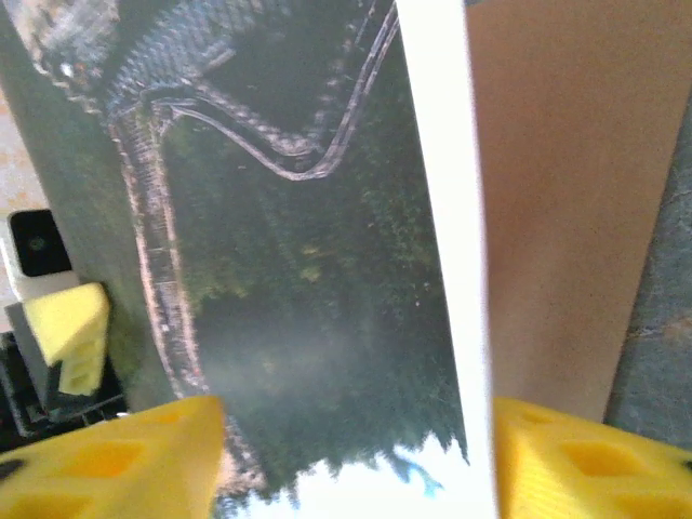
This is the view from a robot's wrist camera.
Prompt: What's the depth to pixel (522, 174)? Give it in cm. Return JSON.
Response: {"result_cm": 23.8}

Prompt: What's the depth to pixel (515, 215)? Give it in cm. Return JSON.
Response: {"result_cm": 24.4}

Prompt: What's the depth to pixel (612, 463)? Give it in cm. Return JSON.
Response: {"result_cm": 7.0}

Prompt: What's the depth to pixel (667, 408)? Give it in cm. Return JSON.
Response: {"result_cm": 18.6}

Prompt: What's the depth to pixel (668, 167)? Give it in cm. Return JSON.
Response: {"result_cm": 17.8}

